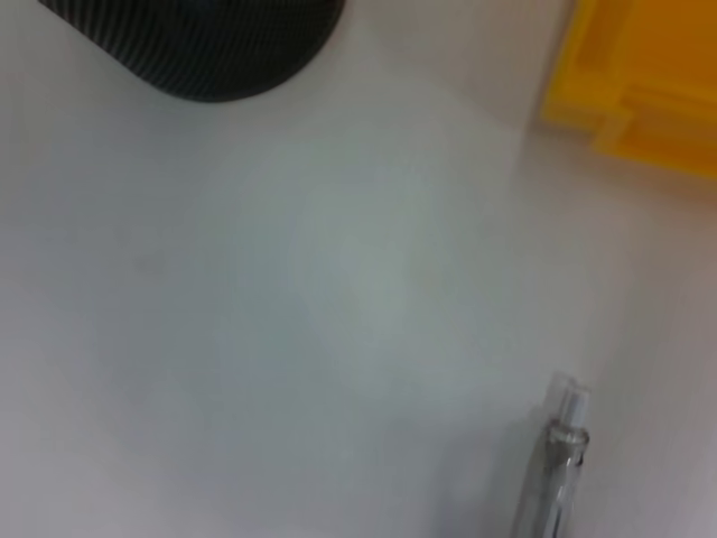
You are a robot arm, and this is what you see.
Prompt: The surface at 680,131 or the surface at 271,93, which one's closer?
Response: The surface at 680,131.

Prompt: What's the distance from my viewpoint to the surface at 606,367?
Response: Approximately 0.189 meters.

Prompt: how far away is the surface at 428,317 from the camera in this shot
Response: Approximately 0.194 meters.

